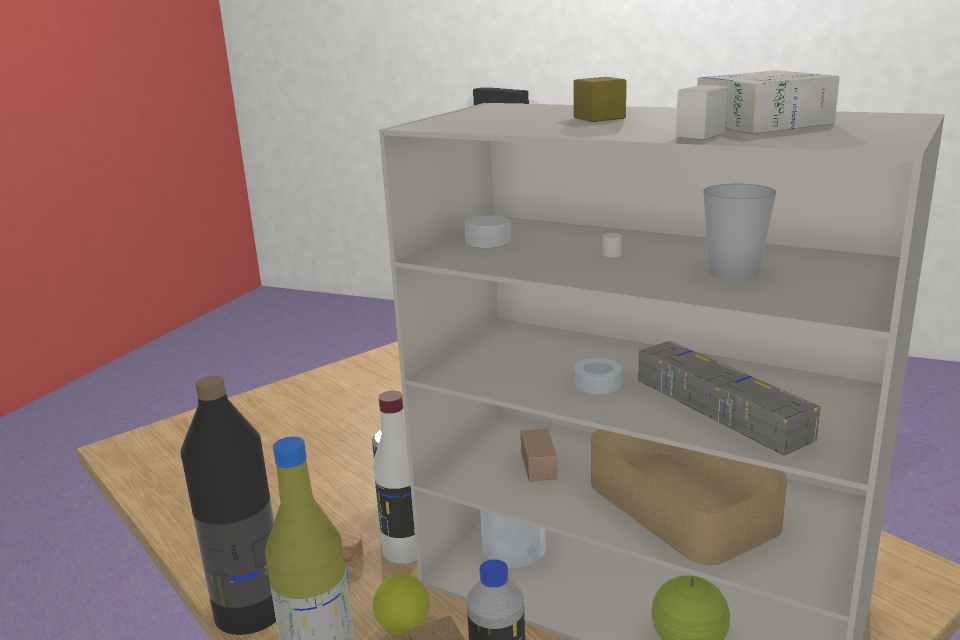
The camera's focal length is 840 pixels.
**Camera distance of the bottle at (394, 482), in feet? Number only.**
3.5

**Quick one: depth of the cylinder at (351, 545), in feet? Number only.**
3.6

**Checking: how far is the surface at (849, 181) from my camera right now, in feet? Number only.**
2.8

**Estimate the real-world distance between the cube at (599, 99) and the cylinder at (351, 545). I need it in feet. Number only.**
2.1

**What's the distance to the surface at (47, 512) from the camera position, in feet? Number only.**
8.9

